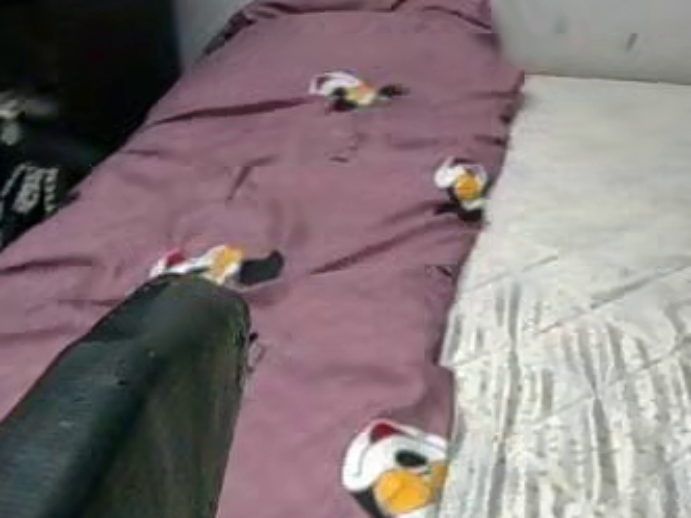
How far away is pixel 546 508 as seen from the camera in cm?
55.7

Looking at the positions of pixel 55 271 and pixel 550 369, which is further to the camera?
pixel 55 271

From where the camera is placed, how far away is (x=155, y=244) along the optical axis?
0.859m

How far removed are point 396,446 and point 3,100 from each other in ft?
2.921

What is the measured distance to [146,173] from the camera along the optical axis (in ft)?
3.266

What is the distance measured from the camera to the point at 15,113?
1.245 metres

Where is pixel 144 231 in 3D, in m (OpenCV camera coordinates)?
(-0.197, -0.027, 0.883)

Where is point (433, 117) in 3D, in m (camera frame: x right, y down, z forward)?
(0.116, -0.184, 1.109)

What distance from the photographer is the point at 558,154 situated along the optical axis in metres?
1.074

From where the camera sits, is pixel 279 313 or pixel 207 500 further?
pixel 279 313

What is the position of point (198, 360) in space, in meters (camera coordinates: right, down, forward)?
(-0.014, 0.010, 0.088)

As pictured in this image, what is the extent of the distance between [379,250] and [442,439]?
10.38 inches

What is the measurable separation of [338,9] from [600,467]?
0.934 metres

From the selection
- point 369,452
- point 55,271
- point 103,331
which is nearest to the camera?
point 103,331

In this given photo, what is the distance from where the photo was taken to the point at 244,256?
81.7 centimetres

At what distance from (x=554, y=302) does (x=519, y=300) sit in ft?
0.107

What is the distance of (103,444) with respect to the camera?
0.068 metres

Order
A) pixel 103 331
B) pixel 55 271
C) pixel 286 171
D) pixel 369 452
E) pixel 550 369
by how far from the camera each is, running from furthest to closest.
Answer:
pixel 286 171 > pixel 55 271 > pixel 550 369 > pixel 369 452 > pixel 103 331

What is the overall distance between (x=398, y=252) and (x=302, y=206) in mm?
139

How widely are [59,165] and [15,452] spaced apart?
1213 mm

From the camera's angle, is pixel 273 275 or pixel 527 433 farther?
pixel 273 275

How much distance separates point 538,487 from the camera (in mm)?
572

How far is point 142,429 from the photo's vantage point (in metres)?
0.073
